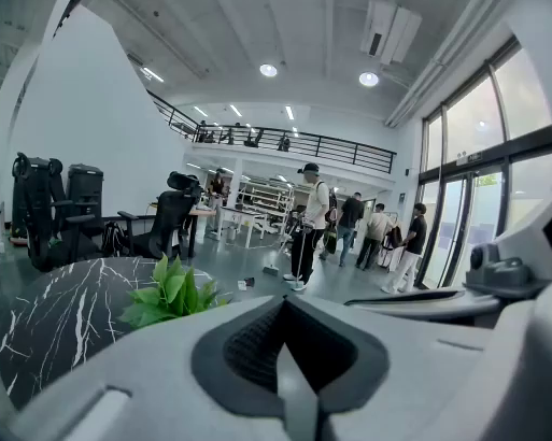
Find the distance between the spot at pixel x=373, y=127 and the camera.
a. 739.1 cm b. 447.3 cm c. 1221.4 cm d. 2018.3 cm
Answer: b. 447.3 cm
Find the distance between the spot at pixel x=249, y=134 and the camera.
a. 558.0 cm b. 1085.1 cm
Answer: a. 558.0 cm
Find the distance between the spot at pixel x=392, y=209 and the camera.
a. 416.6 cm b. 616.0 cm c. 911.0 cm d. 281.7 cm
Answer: a. 416.6 cm
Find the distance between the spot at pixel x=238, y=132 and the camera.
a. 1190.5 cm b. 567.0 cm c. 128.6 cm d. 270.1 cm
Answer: b. 567.0 cm
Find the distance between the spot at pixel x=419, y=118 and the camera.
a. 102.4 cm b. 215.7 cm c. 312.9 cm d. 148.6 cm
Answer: c. 312.9 cm
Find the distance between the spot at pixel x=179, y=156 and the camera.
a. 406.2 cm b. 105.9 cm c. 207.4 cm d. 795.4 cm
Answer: a. 406.2 cm
